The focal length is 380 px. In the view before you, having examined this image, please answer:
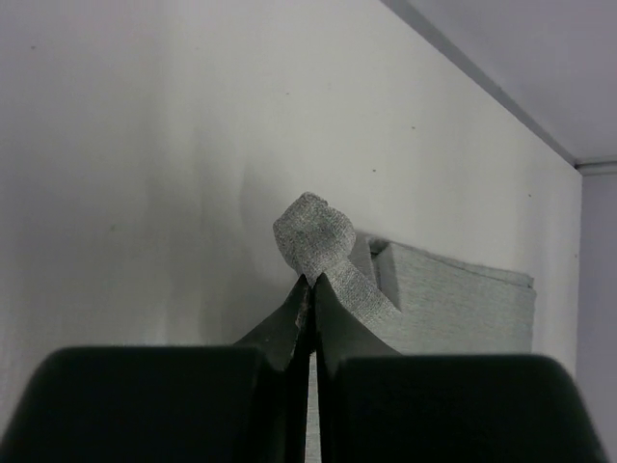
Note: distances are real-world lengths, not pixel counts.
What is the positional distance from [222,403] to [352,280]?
119 millimetres

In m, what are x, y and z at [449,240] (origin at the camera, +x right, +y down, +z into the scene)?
(0.110, 0.006, 0.305)

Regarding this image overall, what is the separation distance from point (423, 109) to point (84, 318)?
0.814 feet

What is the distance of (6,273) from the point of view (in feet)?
0.36

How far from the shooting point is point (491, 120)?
0.37 metres

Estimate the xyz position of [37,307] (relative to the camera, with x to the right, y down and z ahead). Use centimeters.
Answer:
(-8.4, 2.2, 11.4)

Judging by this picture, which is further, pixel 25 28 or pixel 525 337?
pixel 525 337

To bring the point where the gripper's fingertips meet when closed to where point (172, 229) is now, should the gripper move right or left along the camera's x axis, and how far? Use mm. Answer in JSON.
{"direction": "left", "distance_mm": 52}

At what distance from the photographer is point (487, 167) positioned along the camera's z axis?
0.36m

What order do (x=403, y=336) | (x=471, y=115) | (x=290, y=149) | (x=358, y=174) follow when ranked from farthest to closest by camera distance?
(x=471, y=115), (x=403, y=336), (x=358, y=174), (x=290, y=149)

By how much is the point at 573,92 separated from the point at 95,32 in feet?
1.48

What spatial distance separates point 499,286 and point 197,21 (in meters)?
0.35

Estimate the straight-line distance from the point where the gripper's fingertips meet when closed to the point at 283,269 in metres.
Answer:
0.04

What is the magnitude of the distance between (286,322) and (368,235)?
141 millimetres

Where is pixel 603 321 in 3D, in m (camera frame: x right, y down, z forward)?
(0.508, 0.155, 0.656)

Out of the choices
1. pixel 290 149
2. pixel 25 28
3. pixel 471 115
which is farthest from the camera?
pixel 471 115

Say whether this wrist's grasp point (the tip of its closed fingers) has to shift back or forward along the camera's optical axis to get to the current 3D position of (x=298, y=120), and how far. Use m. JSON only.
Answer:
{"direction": "forward", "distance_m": 0.040}

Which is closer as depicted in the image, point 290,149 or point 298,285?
point 298,285

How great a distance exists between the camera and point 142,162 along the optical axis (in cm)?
13.5

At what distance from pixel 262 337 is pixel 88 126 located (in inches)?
3.68

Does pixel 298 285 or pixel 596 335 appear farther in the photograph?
pixel 596 335

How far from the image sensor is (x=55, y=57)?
117 millimetres

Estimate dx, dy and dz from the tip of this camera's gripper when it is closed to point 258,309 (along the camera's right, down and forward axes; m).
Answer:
(-0.023, 0.016, 0.023)

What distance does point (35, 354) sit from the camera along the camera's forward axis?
0.372 ft

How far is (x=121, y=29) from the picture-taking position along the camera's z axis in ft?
0.43

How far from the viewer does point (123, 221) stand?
0.430 ft

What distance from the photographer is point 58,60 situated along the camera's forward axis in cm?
11.7
